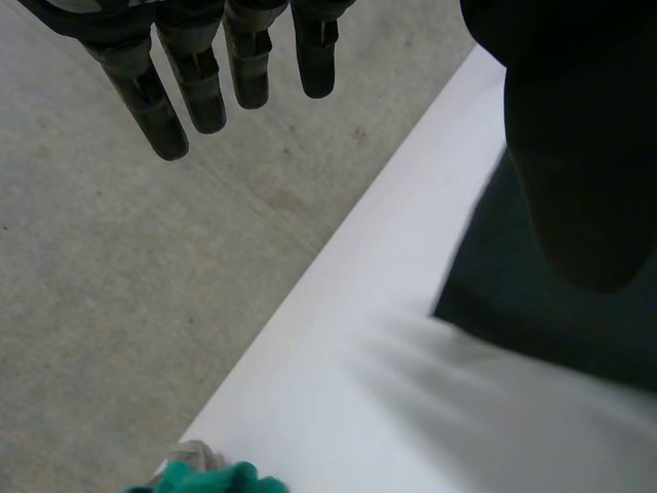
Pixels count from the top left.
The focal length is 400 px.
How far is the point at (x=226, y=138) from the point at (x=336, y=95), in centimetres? approx. 20.6cm
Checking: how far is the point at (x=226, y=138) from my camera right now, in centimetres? approx. 63.4cm
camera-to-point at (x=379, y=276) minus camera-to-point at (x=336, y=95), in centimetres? approx. -25.5cm
